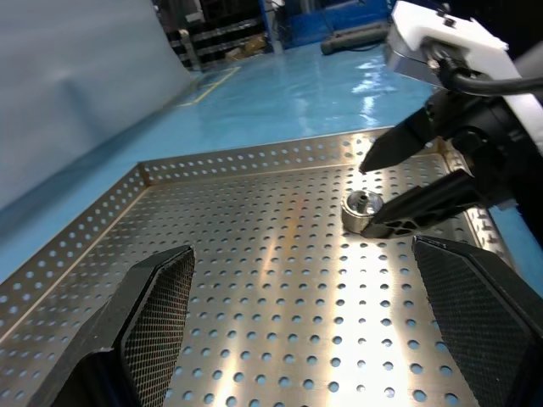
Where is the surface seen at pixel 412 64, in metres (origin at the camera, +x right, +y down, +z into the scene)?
(0.072, -0.071, 0.170)

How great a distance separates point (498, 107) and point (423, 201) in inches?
2.56

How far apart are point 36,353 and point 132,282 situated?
28.5 centimetres

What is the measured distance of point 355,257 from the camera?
0.914 ft

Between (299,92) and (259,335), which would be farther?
(299,92)

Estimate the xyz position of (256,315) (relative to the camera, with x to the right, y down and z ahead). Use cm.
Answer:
(-1.2, 8.4, 25.2)

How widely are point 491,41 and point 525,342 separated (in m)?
0.15

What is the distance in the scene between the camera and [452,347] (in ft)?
0.28

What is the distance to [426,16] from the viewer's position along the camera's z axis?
165mm

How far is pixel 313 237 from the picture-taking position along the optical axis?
12.40 inches

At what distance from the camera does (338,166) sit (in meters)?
0.42

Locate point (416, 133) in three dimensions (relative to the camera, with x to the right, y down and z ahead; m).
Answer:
(0.103, -0.051, 0.240)

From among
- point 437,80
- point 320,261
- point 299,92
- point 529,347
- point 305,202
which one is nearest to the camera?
point 529,347

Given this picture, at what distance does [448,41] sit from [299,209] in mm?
220

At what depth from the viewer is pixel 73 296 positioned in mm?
329

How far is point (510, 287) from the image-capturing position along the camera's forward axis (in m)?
0.07

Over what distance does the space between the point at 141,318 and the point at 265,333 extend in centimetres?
18.3

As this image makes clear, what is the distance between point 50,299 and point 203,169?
0.801ft

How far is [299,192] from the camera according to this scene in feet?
1.26

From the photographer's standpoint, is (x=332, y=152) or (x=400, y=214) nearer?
(x=400, y=214)

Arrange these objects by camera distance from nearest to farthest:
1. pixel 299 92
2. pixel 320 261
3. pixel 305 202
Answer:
1. pixel 320 261
2. pixel 305 202
3. pixel 299 92

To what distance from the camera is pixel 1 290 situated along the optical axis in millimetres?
323

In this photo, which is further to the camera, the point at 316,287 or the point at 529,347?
the point at 316,287
